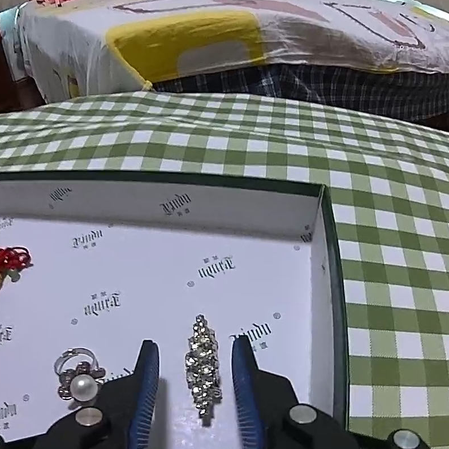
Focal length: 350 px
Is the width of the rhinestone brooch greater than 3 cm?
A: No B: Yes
A
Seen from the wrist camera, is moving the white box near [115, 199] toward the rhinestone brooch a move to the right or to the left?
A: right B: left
A
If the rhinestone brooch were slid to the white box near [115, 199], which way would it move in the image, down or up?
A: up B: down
A
